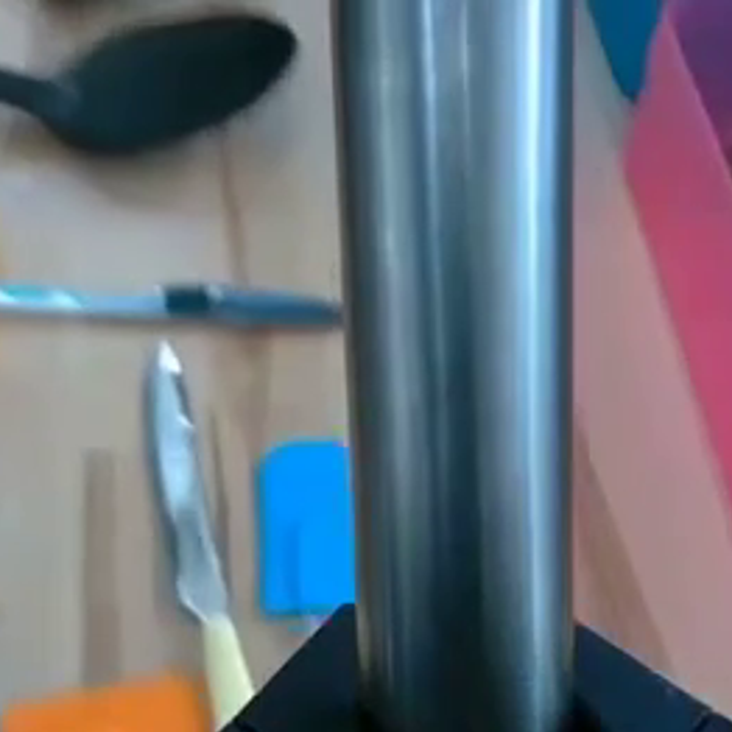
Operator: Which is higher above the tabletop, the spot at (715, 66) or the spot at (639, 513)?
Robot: The spot at (715, 66) is higher.
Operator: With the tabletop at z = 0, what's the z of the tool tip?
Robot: The tips are 17 centimetres up.
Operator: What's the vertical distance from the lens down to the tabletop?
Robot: It's 28 centimetres up.
